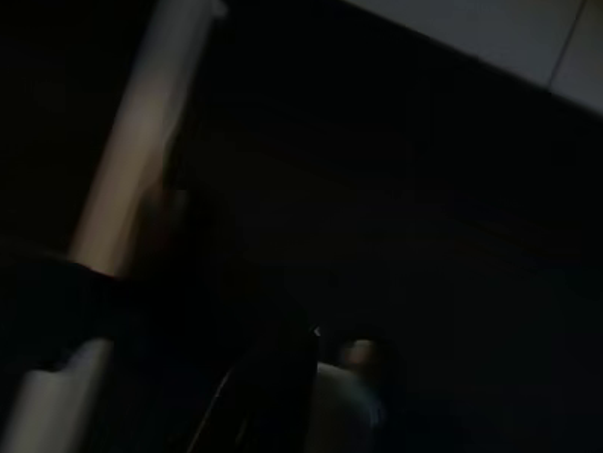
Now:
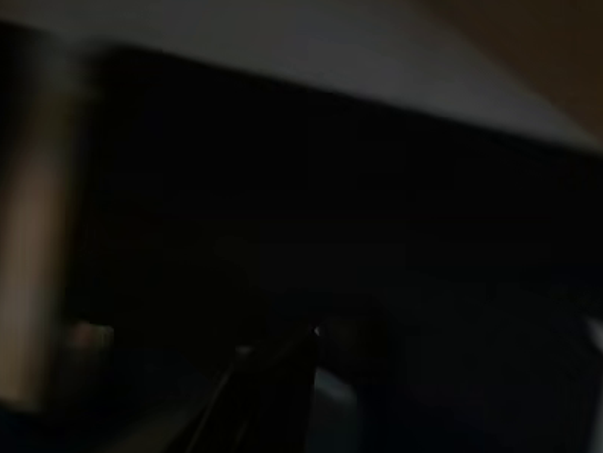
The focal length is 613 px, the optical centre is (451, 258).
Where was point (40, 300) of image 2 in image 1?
[135, 213]
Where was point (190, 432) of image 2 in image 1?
on the gripper
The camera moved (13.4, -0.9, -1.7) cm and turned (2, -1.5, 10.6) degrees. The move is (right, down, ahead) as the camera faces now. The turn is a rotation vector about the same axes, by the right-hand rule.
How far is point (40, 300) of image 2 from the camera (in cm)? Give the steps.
In image 1: (135, 213)
Lens distortion: small
Without the rotation = (135, 213) rotated by (-2, 1.5, -10.6) degrees = (154, 291)
Parallax in x = 154 - 40 = 114 px
Pixels from centre = 154 - 451 = -297 px
Depth = (focal length * move right - pixels from centre * move ahead) / parallax = (613 * 13.4 - (-297) * (-1.7)) / 114 = (8214.2 - 504.9) / 114 = 7709.3 / 114 = 67.6 cm
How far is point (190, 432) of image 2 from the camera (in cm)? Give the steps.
In image 1: it moves with the camera, so can't triangulate
Estimated depth ≈ 7.6 cm
